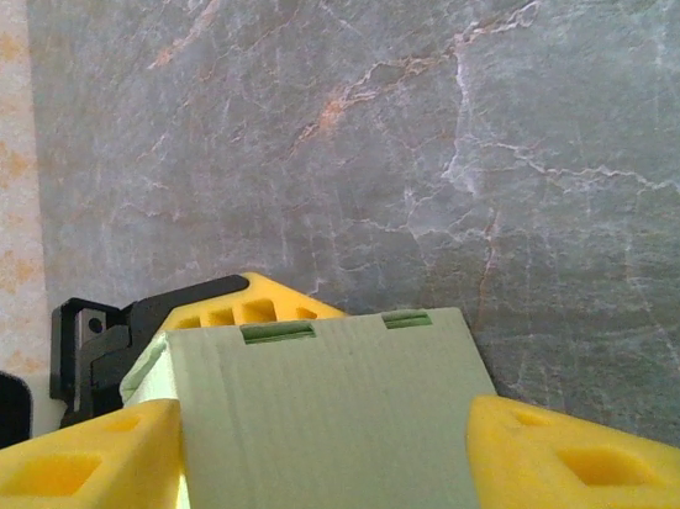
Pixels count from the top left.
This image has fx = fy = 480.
Query: Camera-to-spot at pixel (9, 118) range?
Result: 22.8 in
Query: Camera-to-slotted panel seen at (332, 428) range?
Result: 4.3 in
Query: Camera-to-spot at pixel (647, 186) range?
Result: 4.7 in
